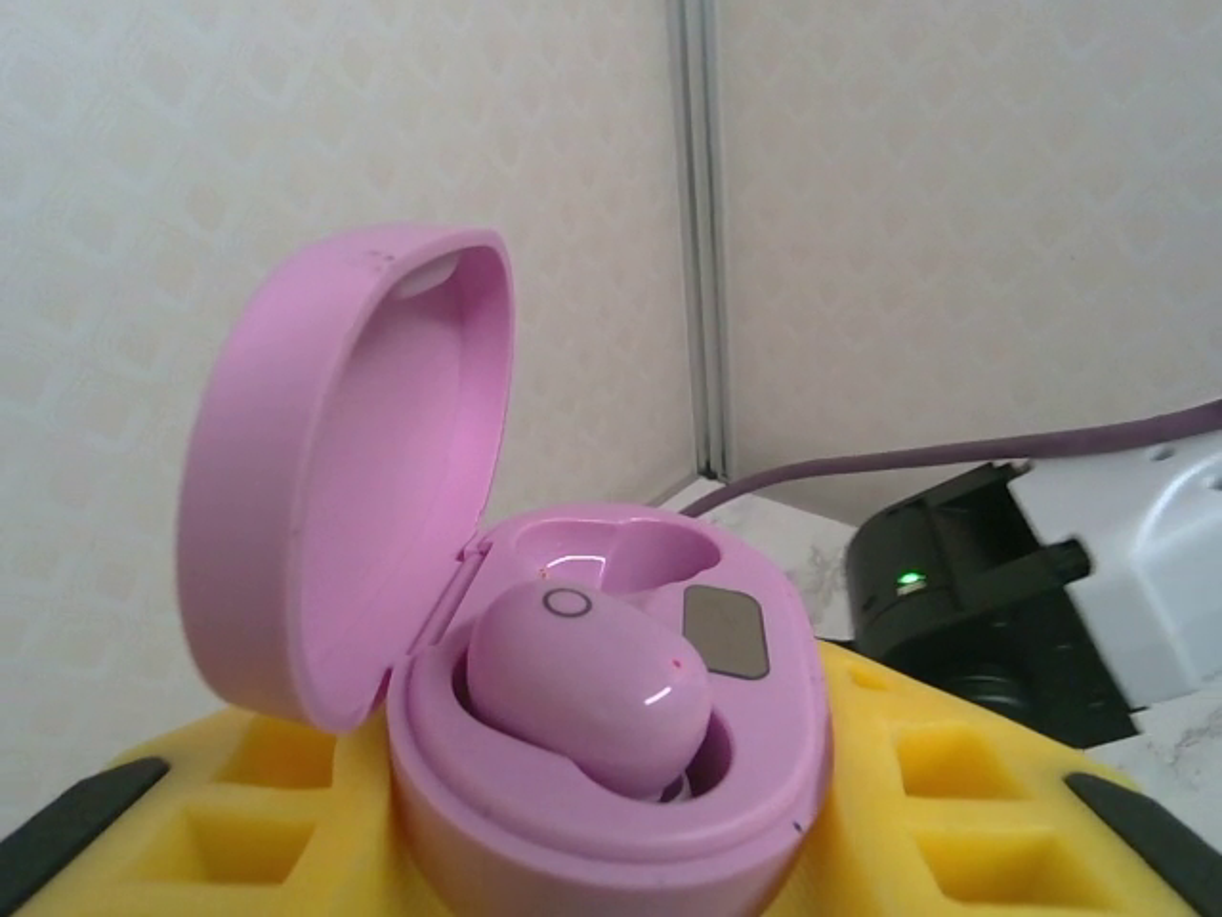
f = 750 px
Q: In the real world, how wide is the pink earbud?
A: A grasp on the pink earbud requires a jaw opening of about 1.4cm.
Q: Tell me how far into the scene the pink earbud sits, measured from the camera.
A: The z-distance from the camera to the pink earbud is 5.7cm.
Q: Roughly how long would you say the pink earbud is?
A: The object referred to as the pink earbud is roughly 2.1cm long.
